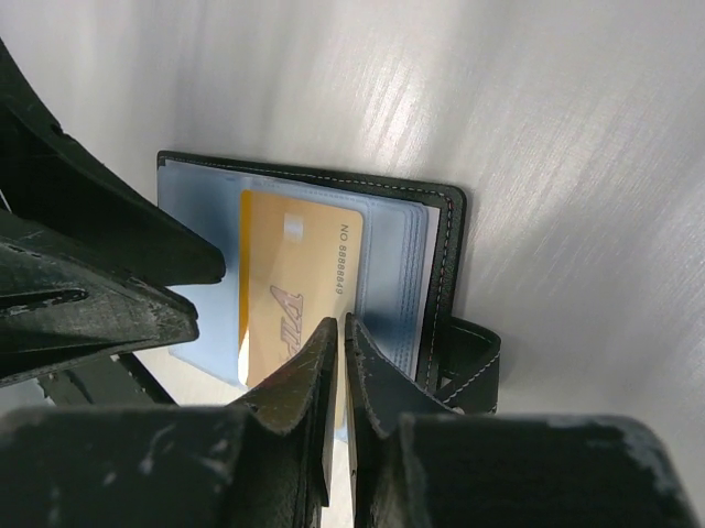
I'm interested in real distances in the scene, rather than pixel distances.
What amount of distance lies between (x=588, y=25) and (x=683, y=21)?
0.72 inches

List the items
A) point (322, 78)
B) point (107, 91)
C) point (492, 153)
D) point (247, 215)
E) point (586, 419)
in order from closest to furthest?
1. point (586, 419)
2. point (492, 153)
3. point (322, 78)
4. point (247, 215)
5. point (107, 91)

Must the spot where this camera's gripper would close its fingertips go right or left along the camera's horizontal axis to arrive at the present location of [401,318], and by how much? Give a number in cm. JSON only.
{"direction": "right", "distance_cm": 2.0}

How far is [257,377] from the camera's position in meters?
0.188

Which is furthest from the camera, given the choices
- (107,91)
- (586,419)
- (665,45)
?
(107,91)

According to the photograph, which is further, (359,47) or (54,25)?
(54,25)

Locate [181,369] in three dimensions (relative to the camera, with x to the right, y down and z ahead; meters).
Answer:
(-0.097, 0.057, 0.243)

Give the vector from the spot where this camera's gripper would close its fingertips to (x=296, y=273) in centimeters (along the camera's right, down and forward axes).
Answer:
(-1.7, -1.8, 1.2)

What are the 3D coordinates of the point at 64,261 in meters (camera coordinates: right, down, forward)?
(-0.085, -0.002, 0.126)

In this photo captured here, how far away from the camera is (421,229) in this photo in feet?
0.432

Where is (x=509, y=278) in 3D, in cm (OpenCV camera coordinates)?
(4.5, 0.3, 12.5)

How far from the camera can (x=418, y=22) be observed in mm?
125

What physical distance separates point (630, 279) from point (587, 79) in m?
0.051

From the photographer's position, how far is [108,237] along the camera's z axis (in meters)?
0.171

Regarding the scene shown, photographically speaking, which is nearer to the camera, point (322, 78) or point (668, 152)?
point (668, 152)

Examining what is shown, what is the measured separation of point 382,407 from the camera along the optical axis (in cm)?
7.6

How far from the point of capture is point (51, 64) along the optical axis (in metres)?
0.261

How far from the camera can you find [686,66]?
9.3 cm

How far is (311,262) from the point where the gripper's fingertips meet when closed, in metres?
0.026

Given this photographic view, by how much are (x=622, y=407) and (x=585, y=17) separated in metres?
0.099

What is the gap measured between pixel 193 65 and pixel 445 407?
17.9 cm

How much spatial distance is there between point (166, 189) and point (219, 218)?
40 millimetres

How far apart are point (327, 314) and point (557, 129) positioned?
3.67 inches

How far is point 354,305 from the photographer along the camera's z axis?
5.86 inches

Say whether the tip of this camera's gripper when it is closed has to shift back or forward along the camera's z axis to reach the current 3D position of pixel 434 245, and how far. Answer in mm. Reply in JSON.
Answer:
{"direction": "back", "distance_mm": 18}

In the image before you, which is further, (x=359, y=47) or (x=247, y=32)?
(x=247, y=32)

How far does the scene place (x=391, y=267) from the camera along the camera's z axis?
13.9cm
